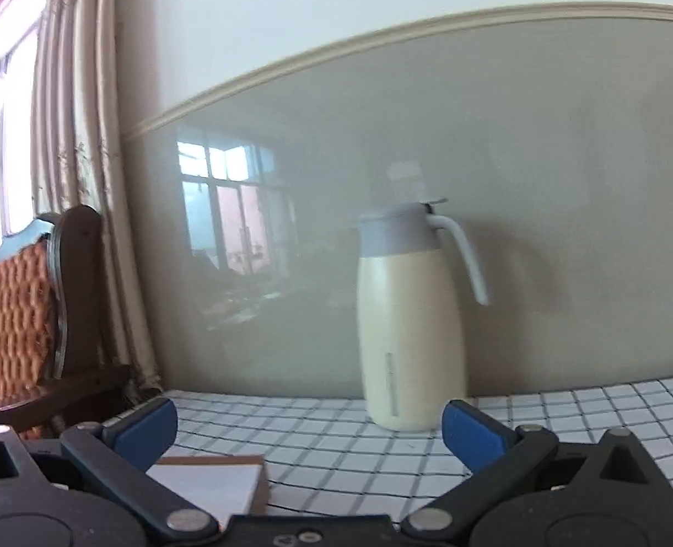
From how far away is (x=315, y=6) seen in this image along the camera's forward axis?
61.9cm

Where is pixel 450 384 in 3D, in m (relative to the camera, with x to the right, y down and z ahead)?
(0.136, 0.130, 0.465)

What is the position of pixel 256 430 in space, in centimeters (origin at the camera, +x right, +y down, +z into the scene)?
(-10.9, 21.3, 52.6)

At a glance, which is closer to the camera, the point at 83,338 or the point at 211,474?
the point at 211,474

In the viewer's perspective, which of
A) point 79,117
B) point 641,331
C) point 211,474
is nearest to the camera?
point 211,474

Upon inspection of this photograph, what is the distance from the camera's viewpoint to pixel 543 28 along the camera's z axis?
0.48 meters

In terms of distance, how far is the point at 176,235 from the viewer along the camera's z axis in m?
0.75

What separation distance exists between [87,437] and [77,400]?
69.5cm

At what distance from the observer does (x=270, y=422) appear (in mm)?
548

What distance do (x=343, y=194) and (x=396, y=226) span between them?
0.590 feet

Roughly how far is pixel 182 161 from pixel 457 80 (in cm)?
51.2

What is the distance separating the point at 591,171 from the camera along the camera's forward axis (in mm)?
482

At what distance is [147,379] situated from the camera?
760 millimetres

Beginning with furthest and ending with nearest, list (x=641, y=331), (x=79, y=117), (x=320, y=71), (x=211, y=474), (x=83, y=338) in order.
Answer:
(x=79, y=117) > (x=83, y=338) > (x=320, y=71) > (x=641, y=331) > (x=211, y=474)

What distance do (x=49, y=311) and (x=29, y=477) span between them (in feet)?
2.53

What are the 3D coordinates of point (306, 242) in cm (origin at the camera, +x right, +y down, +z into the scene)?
(-4.7, -4.9, 64.9)

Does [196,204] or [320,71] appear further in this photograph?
[196,204]

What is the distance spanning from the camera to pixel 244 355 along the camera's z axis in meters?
0.71

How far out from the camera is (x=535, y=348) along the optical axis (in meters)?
0.53

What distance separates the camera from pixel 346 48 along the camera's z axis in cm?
59.7

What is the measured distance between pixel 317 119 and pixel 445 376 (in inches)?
16.92

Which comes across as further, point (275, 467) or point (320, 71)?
point (320, 71)

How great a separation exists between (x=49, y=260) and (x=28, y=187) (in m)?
0.34
